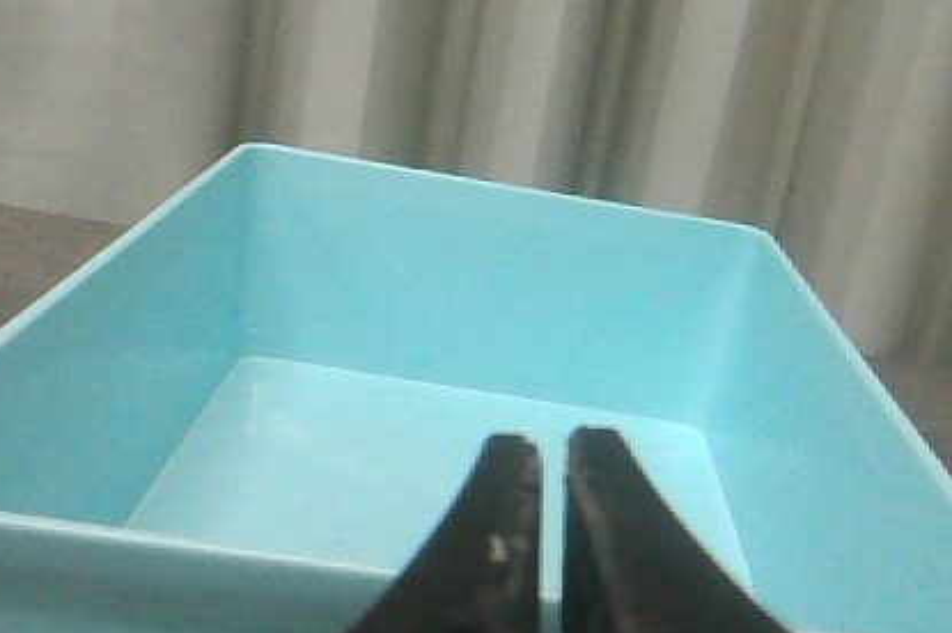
Left or right: where is the blue box seen at (778,340) relative to the jaws?
Answer: Right.
How much further along its pointing direction must the tool tip go to reach the level of the blue box seen at (778,340) in inches?
Answer: Roughly 11.8 inches.
